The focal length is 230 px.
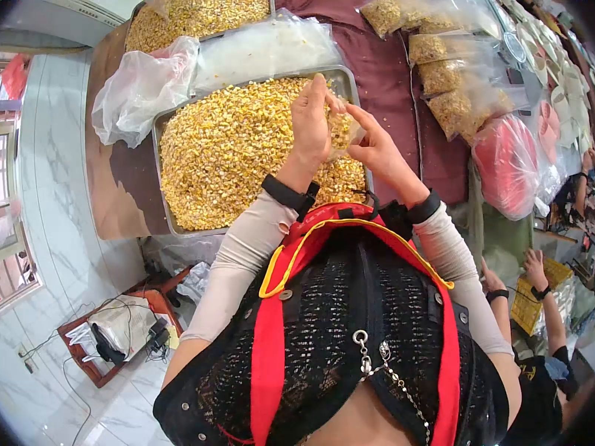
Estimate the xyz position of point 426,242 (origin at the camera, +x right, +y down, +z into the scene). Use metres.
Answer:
(0.191, 0.029, 0.298)

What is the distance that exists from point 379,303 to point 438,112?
590 millimetres

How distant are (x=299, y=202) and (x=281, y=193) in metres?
0.031

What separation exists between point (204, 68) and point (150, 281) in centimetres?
130.9

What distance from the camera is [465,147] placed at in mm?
534

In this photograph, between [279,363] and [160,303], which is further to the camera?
[160,303]

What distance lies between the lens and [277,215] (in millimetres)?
307

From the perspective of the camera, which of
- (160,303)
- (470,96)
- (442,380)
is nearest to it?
(442,380)

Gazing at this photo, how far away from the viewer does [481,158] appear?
493mm

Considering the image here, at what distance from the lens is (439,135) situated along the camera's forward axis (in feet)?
1.787

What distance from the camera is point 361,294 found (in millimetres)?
173

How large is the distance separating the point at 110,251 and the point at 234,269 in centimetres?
143.3

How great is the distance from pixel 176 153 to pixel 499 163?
2.860 feet

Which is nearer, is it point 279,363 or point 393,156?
point 279,363

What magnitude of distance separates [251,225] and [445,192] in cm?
58.7

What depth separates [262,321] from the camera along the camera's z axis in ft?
0.573

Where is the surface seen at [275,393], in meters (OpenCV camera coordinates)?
(-0.014, 0.119, 0.125)

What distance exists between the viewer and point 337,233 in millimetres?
318

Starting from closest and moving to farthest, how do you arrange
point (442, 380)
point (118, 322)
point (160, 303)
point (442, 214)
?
point (442, 380) → point (442, 214) → point (118, 322) → point (160, 303)

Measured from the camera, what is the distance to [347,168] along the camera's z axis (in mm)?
547

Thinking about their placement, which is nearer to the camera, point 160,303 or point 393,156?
point 393,156

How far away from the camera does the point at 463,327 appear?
0.509 feet

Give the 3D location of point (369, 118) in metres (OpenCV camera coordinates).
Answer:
(0.106, -0.152, 0.296)
